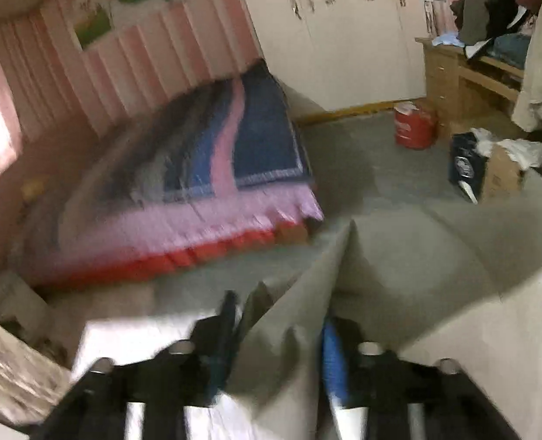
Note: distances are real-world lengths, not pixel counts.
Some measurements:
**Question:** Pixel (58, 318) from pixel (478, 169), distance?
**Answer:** 2.63 metres.

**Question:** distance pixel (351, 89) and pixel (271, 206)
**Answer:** 1.61 metres.

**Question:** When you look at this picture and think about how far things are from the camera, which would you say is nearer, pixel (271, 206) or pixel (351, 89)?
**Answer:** Pixel (271, 206).

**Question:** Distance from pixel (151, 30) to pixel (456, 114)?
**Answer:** 2.76 metres.

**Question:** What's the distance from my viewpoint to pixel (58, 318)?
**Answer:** 1.30 metres.

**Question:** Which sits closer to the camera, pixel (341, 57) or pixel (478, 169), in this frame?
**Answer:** Pixel (478, 169).

